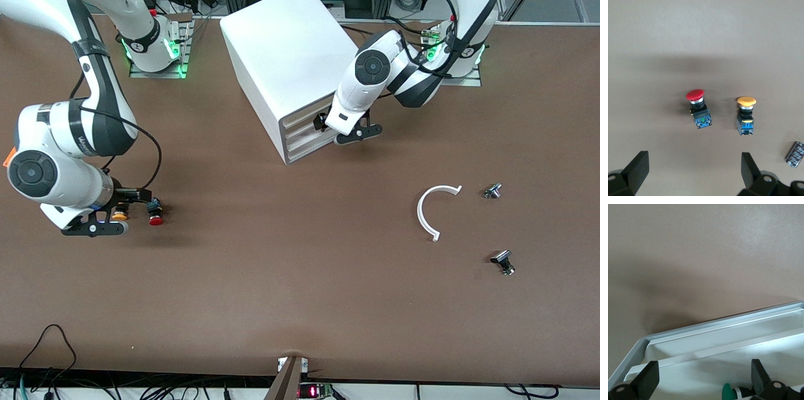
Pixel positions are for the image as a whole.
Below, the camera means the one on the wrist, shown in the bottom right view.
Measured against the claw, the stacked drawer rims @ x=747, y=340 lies right.
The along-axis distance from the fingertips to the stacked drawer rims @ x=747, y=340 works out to 0.021 meters.
